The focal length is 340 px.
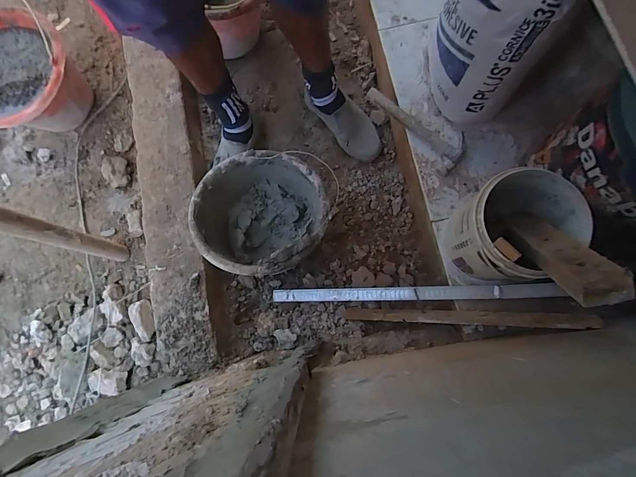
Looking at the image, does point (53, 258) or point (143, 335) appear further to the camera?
point (53, 258)

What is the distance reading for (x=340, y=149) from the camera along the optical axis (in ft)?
3.008

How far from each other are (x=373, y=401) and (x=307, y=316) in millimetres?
407

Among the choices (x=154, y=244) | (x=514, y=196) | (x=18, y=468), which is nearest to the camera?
(x=18, y=468)

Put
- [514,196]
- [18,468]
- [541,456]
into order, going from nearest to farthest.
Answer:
[541,456], [18,468], [514,196]

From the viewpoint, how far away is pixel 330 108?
2.830 feet

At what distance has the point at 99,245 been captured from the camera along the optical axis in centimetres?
76.5

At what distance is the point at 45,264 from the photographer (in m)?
0.885

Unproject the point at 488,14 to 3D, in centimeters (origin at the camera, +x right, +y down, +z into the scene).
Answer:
(27.6, -36.5, 54.9)

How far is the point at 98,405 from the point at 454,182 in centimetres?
79.1

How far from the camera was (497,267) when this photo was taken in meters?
0.571

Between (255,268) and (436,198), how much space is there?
428 mm

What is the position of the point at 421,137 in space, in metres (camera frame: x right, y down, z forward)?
(0.238, -0.233, 0.778)

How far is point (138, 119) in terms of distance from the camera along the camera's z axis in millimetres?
845

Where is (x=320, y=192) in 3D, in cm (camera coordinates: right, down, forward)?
(0.5, -9.8, 72.0)

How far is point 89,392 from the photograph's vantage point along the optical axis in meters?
0.793

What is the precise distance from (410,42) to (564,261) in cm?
68.8

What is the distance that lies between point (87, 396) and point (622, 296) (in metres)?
1.027

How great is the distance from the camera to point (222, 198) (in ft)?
2.560

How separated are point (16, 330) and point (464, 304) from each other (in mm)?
1092

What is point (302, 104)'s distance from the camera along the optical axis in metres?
0.958

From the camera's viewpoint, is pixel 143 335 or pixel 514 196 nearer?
pixel 514 196
